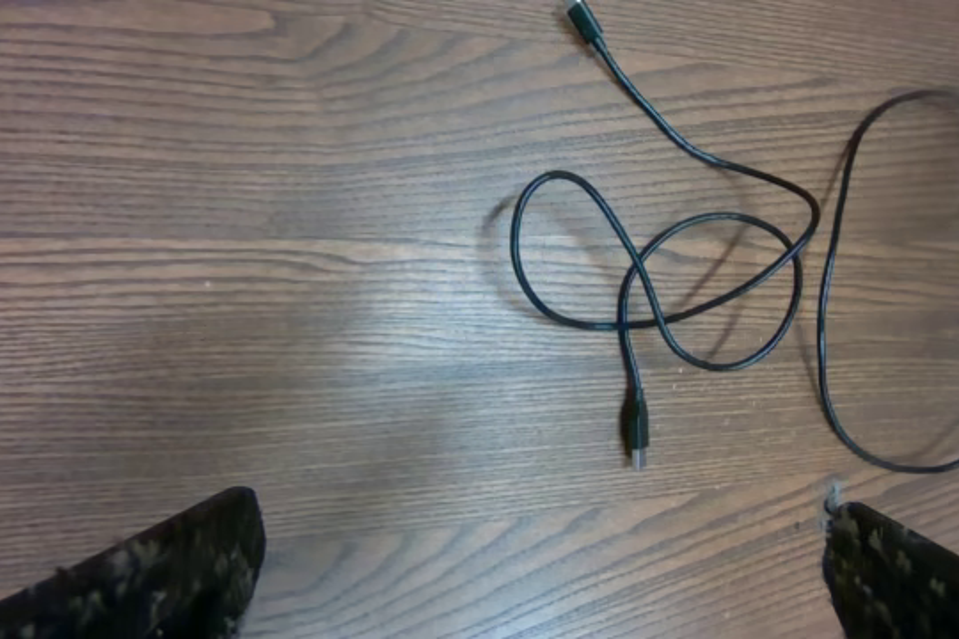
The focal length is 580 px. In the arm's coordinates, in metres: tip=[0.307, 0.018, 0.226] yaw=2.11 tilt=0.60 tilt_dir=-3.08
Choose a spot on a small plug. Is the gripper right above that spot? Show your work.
Small plug: pixel (634, 410)
Spot straight below the gripper: (423, 406)
Offset right in the image: about 0.127 m
Offset up in the image: about -0.004 m
Image right, in the arm's axes = (cos(yaw), sin(yaw)) = (cos(2.11), sin(2.11)) = (-0.513, 0.858)
Image up, in the arm's axes = (-sin(yaw), cos(yaw)) = (-0.858, -0.513)
Move = offset right * image right + offset up * image up = 0.127 * (-0.513, 0.858) + (-0.004) * (-0.858, -0.513) = (-0.062, 0.111) m
Target = tip + move = (0.307, 0.018) + (-0.062, 0.111) = (0.245, 0.129) m
Distance to move = sqrt((-0.062)^2 + 0.111^2) = 0.127 m
Lined up (within 0.02 m)? 0.127 >= 0.02, so no
